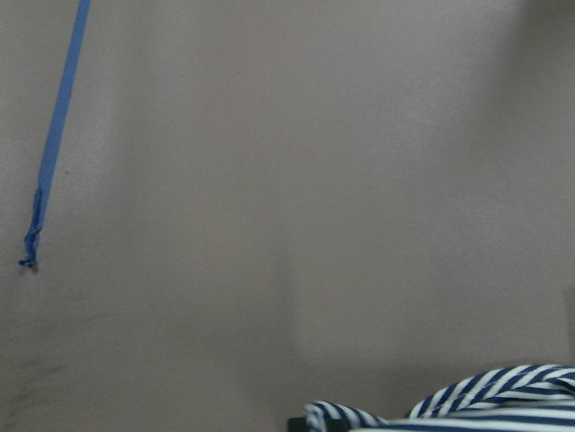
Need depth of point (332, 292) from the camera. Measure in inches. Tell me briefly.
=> The depth at point (332, 292) is 9.4 inches.
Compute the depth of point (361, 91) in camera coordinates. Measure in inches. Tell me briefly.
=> Measured from the camera, point (361, 91) is 11.3 inches away.
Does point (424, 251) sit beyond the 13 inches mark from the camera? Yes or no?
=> No.
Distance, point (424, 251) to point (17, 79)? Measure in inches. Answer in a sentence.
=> Point (17, 79) lies at a distance from point (424, 251) of about 12.0 inches.
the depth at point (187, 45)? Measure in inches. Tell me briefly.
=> Point (187, 45) appears at a camera distance of 12.0 inches.
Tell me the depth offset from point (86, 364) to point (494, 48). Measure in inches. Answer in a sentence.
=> Along the optical axis, point (494, 48) is offset behind point (86, 364) by 2.8 inches.
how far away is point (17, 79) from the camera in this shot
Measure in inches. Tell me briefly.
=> Point (17, 79) is at a depth of 11.8 inches.
